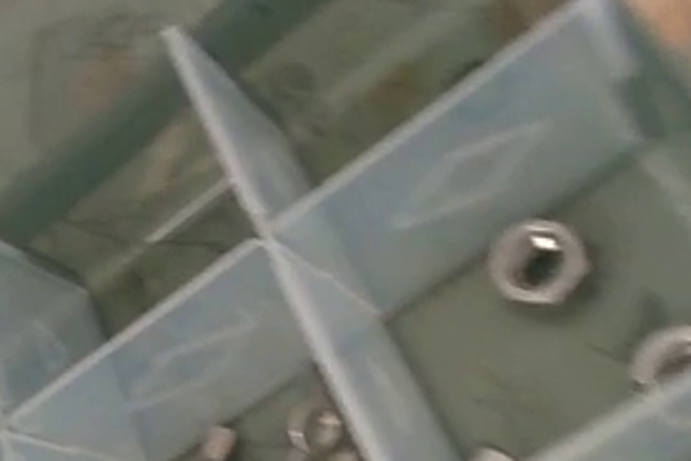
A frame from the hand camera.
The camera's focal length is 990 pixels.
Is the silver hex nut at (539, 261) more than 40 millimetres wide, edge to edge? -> Nope.
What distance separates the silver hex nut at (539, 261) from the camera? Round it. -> The camera is 22 centimetres from the silver hex nut at (539, 261).
